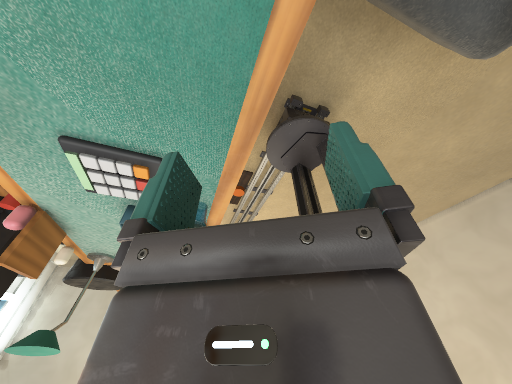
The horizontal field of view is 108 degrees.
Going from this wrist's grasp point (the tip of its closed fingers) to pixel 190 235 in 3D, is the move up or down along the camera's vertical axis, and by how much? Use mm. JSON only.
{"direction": "down", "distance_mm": 39}

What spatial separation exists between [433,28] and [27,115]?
3.830 feet

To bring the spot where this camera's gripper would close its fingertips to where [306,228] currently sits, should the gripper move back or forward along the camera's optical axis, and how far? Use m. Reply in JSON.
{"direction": "back", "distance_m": 0.066}

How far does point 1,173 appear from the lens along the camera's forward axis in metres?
0.560

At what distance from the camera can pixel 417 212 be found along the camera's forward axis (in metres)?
2.310

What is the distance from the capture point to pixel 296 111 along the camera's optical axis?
1151mm

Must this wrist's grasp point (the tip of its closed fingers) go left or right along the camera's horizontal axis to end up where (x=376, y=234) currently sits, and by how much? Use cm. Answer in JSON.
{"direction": "right", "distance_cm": 3.8}

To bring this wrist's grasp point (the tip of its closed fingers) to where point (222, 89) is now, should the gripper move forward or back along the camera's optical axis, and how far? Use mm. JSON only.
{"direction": "forward", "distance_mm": 250}

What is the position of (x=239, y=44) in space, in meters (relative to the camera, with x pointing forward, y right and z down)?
(0.322, -0.028, -0.254)

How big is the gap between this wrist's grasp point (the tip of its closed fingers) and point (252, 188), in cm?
169.6

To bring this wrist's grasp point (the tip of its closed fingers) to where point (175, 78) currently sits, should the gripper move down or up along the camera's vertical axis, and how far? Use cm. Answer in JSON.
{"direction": "up", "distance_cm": 19.8}

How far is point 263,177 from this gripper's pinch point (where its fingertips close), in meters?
1.639

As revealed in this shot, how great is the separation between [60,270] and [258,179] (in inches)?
159.48

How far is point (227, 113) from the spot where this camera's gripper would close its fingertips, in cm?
33.5

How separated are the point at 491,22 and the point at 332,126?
0.970m

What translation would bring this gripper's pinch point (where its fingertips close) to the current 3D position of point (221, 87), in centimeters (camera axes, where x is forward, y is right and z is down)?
(24.7, -6.9, -18.9)

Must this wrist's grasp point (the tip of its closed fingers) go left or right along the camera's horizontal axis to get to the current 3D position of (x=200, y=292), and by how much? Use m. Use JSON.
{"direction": "left", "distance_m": 0.017}

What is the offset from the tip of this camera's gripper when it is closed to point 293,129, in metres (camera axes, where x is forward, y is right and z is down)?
(0.961, 0.219, -0.343)

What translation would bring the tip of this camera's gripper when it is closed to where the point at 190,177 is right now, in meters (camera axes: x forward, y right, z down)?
(0.002, -0.046, 0.012)

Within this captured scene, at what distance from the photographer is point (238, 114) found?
16.61 inches
